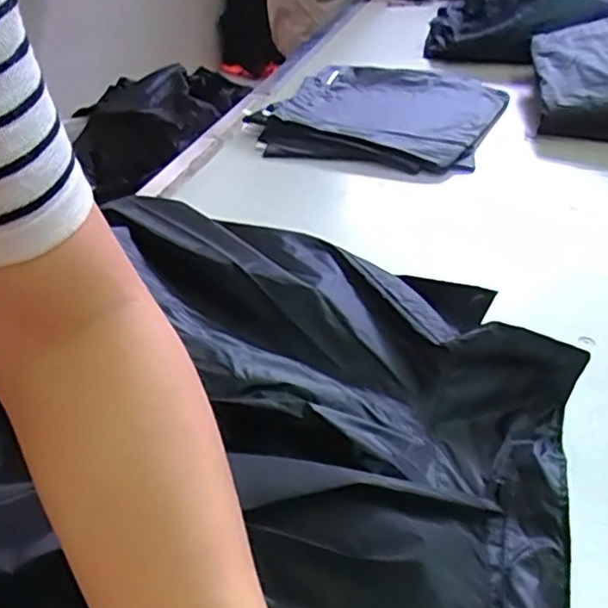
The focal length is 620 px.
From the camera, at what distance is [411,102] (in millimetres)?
1009

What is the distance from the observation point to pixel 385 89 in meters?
1.017

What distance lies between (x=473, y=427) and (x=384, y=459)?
0.089 metres

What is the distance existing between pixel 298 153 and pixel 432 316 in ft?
1.331

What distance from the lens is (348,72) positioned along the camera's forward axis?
3.557ft

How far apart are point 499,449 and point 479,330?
9.3 cm

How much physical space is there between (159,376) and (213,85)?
1.741 metres

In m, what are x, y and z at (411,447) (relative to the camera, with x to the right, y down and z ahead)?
(0.071, 0.095, 0.411)

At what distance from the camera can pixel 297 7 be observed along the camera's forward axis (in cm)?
164.9

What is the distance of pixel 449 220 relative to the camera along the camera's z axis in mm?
1023

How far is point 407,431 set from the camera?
43.0 cm

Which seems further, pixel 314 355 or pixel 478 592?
pixel 314 355

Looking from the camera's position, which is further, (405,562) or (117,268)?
(405,562)

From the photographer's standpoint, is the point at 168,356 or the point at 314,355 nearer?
the point at 168,356

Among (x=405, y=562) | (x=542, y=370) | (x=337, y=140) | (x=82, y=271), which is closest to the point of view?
(x=82, y=271)

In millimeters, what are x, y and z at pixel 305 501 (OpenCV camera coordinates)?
(1, 105, 330)

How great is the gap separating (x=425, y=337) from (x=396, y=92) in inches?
25.19

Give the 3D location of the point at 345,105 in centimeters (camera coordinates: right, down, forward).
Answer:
(6.6, -31.2, 97.9)

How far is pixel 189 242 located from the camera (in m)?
0.590

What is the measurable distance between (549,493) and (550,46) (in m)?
0.827

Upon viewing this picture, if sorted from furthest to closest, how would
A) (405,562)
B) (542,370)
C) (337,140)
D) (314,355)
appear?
(337,140)
(314,355)
(542,370)
(405,562)

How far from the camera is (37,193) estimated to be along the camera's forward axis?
0.761ft

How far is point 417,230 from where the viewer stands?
1.074 m
